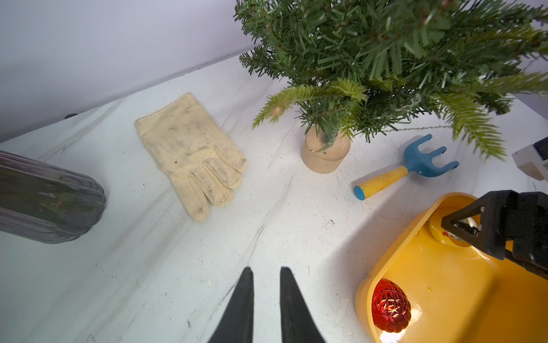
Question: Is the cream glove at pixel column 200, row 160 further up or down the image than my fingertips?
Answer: up

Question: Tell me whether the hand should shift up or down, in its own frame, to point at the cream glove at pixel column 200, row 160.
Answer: down

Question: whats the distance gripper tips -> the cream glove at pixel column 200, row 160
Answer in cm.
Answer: 30.5

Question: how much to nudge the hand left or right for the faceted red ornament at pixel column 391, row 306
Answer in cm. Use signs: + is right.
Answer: 15.3

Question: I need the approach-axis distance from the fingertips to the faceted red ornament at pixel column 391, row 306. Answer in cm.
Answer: 8.1

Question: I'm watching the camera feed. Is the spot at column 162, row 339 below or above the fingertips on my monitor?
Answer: below

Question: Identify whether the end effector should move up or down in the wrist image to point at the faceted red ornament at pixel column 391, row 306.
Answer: down

